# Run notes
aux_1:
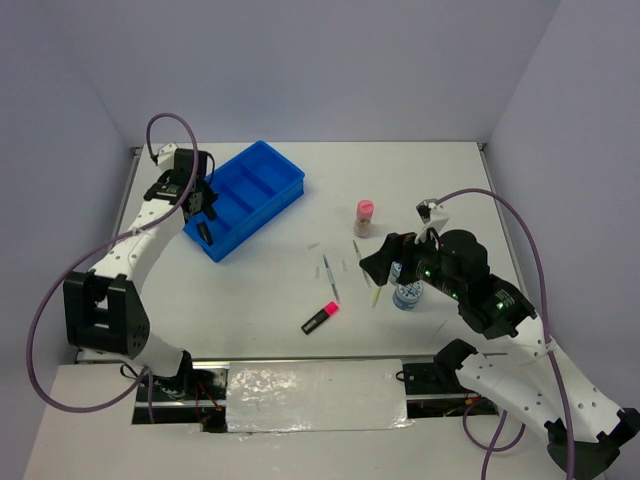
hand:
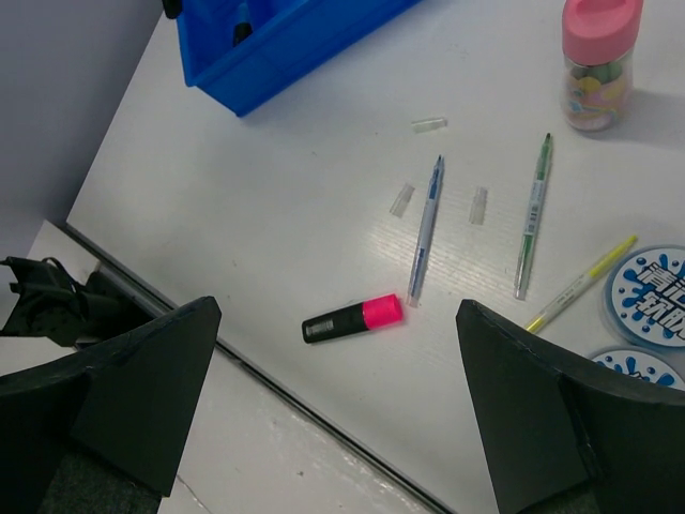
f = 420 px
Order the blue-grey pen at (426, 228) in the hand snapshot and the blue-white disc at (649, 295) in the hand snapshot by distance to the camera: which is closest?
The blue-white disc is closer.

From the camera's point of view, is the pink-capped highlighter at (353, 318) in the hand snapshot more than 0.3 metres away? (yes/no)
Yes.

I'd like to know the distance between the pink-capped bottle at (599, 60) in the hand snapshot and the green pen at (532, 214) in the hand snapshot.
Around 0.124 metres, point to point.

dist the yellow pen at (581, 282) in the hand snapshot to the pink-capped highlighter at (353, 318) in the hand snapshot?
Best guess: 0.193 metres.

